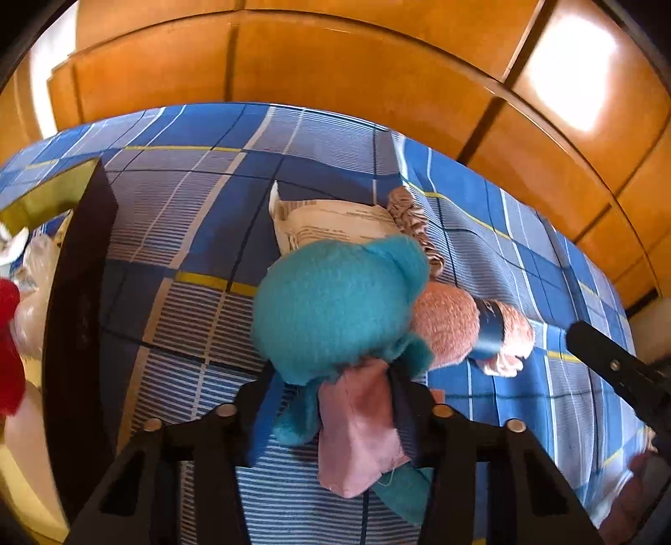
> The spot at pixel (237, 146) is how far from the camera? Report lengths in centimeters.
approx. 21.9 cm
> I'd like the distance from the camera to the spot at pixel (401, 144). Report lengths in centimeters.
approx. 26.6 cm
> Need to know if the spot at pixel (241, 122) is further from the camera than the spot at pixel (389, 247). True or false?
true
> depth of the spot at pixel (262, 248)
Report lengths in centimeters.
approx. 15.9 cm
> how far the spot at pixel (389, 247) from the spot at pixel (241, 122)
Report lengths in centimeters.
approx. 27.0 cm
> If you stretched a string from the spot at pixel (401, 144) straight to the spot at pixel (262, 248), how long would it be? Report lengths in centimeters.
approx. 22.3 cm
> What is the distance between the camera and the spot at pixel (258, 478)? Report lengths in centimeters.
approx. 9.6 cm
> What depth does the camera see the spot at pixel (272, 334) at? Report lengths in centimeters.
approx. 9.6 cm
